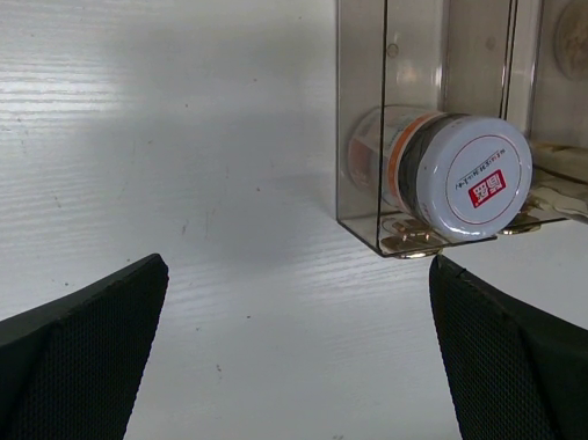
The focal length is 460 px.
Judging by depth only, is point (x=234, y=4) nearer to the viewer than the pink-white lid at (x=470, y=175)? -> No
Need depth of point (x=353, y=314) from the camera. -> Around 0.330 m
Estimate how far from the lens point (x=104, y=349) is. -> Around 0.108 m
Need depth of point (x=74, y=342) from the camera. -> Around 0.095 m
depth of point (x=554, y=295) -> Around 0.393 m
